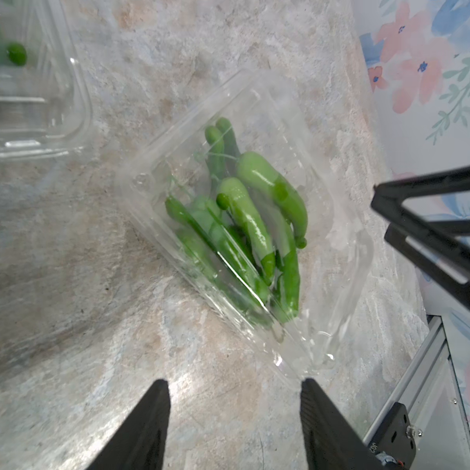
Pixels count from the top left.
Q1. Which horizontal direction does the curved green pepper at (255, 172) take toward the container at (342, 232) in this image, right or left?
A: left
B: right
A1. B

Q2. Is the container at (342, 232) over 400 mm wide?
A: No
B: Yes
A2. A

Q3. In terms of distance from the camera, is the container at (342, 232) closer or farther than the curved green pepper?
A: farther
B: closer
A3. A

